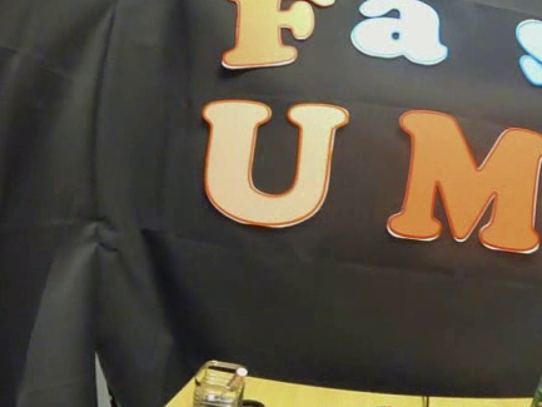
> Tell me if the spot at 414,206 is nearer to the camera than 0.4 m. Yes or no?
no
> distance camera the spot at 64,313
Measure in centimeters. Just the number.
68.6
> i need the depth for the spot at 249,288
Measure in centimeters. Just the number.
81.6
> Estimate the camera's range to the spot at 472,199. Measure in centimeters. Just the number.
74.6
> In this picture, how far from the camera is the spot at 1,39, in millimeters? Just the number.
502
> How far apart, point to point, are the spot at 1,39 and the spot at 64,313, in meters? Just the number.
0.591
